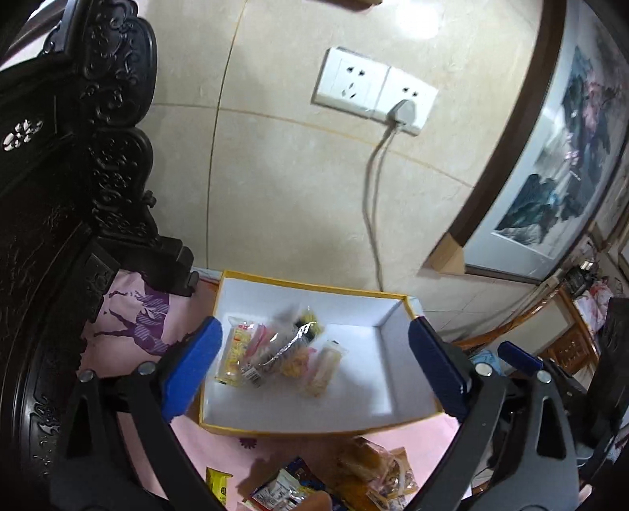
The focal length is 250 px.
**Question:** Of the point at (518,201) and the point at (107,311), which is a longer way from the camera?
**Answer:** The point at (518,201)

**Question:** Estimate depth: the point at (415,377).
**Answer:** About 34.7 cm

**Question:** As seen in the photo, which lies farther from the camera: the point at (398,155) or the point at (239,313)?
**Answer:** The point at (239,313)

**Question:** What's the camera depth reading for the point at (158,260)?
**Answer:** About 35.0 cm

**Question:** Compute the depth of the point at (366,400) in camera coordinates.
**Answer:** About 37.5 cm

